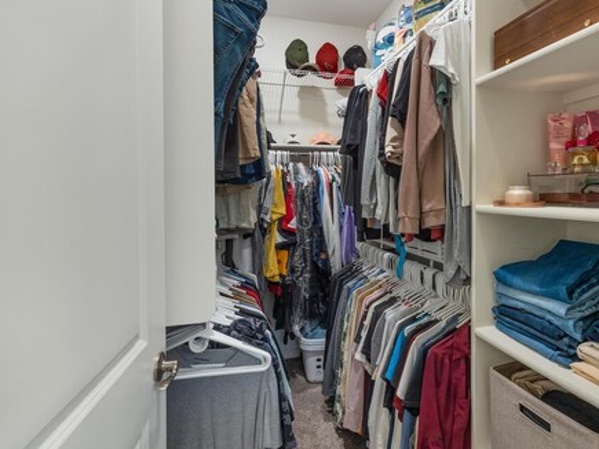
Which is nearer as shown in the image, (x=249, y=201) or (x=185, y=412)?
(x=185, y=412)

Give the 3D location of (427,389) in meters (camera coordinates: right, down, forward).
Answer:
(0.44, 0.55, 1.19)

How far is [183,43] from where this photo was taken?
3.01ft

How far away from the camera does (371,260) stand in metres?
2.17

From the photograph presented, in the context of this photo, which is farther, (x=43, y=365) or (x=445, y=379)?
(x=445, y=379)

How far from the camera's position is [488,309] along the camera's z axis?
1094 mm

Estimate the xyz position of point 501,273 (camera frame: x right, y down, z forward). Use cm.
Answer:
(62, 15, 103)

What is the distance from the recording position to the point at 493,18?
1010mm

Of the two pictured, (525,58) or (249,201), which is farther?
(249,201)

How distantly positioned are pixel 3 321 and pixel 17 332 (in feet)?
0.09

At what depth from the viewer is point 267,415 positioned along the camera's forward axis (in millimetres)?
1103

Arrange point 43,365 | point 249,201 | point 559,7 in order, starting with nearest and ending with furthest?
point 43,365
point 559,7
point 249,201

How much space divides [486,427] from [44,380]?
123 centimetres

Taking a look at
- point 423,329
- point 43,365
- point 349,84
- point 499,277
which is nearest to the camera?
point 43,365

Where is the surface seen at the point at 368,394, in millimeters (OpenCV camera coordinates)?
(349, 828, 1753)

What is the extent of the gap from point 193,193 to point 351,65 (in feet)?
7.42

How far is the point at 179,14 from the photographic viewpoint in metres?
0.91

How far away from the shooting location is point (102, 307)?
0.59 meters

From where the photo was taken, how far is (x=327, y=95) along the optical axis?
291 centimetres

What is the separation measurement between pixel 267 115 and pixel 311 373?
203cm

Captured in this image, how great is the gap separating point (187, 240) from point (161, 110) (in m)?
0.35

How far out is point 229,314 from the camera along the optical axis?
1.27 meters

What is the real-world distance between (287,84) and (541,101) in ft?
6.81
